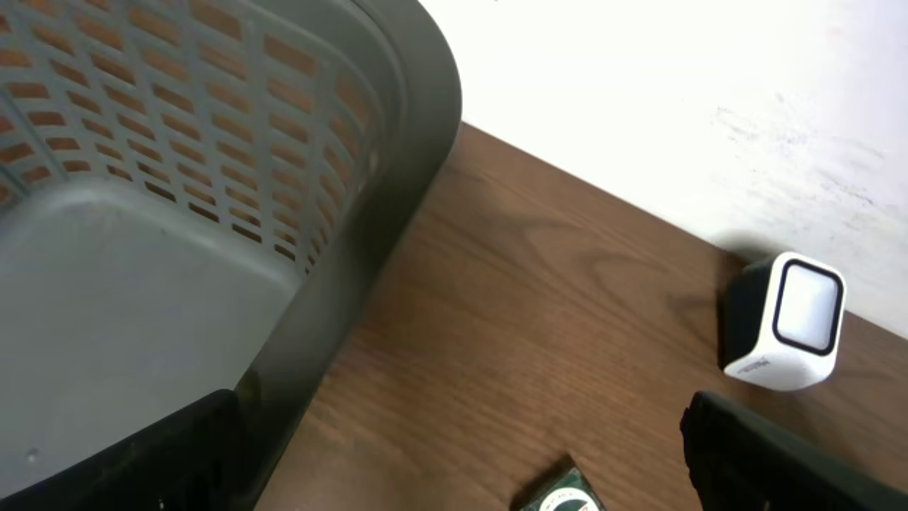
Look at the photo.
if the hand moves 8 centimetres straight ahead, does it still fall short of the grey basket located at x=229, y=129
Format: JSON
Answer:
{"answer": true}
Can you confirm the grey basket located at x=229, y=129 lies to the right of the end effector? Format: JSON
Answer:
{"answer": false}
